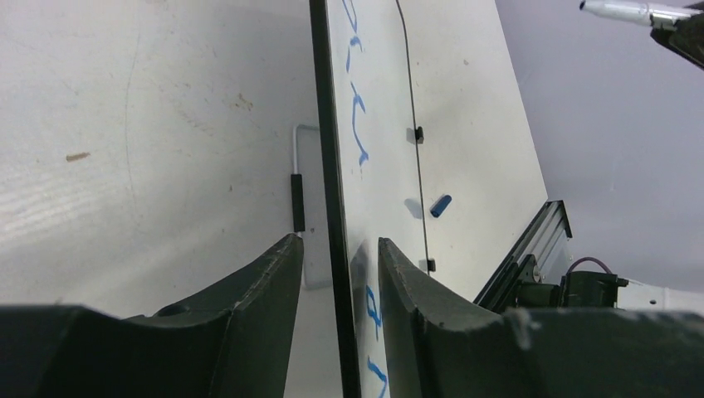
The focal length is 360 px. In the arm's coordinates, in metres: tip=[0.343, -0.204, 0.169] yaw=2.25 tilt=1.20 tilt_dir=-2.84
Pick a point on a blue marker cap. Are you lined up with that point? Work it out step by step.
Blue marker cap: at (446, 199)
Spot straight below the gripper: (197, 250)
Offset right in the image ≈ 0.317 m
Offset up in the image ≈ 0.077 m
Image right, in the arm's axes = (cos(yaw), sin(yaw)) = (cos(2.25), sin(2.25)) = (-0.628, 0.778)
Image up, in the arm's axes = (-sin(yaw), cos(yaw)) = (-0.778, -0.628)
Move = offset right * image right + offset up * image up = 0.317 * (-0.628, 0.778) + 0.077 * (-0.778, -0.628) = (-0.259, 0.198) m
Target = tip + move = (0.343, -0.204) + (-0.259, 0.198) = (0.084, -0.006) m
Distance to move = sqrt((-0.259)^2 + 0.198^2) = 0.326 m
Lined up (within 0.02 m)? 0.326 >= 0.02, so no
